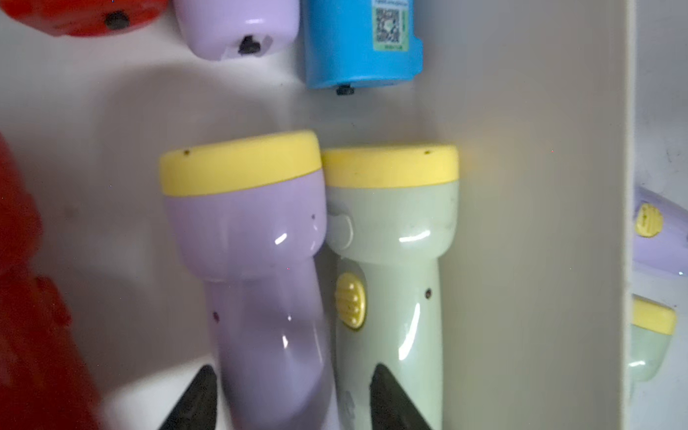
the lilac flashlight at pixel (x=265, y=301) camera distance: 8.8 cm
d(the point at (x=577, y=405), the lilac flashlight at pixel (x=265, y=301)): 8.4 cm
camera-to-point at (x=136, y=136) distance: 9.9 cm
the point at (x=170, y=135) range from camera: 10.4 cm
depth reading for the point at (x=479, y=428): 12.7 cm
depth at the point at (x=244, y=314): 8.8 cm
